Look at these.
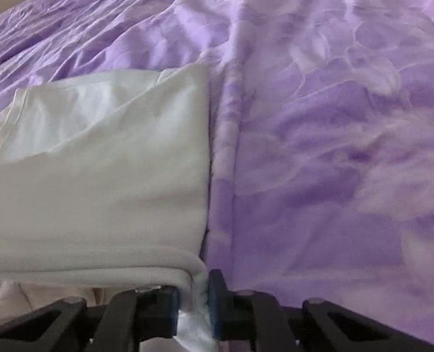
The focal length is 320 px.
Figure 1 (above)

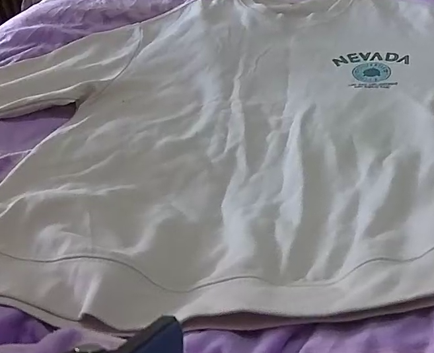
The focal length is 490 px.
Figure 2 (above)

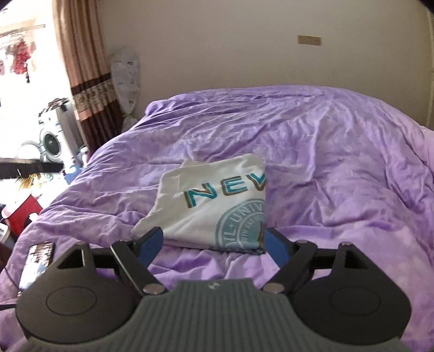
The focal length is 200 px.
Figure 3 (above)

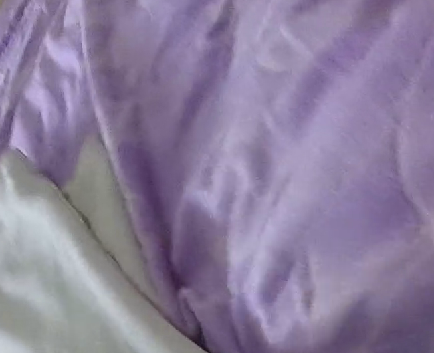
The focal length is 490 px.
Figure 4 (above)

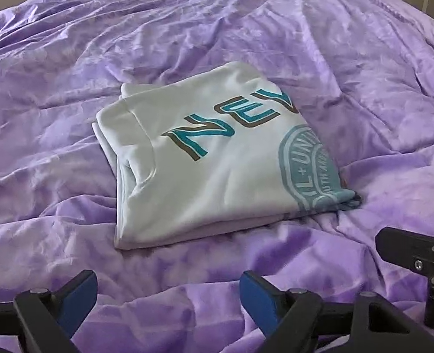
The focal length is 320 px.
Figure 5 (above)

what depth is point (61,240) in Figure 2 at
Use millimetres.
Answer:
359
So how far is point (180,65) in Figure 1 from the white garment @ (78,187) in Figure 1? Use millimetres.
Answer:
154
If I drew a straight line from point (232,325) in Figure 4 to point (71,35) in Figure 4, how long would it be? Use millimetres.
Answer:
344
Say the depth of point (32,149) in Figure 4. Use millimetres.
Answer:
393
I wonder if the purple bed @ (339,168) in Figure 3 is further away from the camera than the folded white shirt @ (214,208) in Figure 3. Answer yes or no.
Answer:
Yes
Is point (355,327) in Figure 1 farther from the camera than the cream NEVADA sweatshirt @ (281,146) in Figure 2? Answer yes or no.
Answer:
No
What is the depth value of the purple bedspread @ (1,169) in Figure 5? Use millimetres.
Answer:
347
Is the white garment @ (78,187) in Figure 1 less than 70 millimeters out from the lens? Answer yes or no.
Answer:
No
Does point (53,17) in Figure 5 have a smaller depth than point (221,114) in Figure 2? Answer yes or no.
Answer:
No
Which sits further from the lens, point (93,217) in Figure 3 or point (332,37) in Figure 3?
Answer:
point (332,37) in Figure 3
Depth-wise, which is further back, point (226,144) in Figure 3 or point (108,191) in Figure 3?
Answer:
point (226,144) in Figure 3
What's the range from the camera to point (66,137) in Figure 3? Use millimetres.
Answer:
1707
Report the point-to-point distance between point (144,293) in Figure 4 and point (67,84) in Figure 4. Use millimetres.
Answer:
242
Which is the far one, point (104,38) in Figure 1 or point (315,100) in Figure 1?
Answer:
point (104,38) in Figure 1
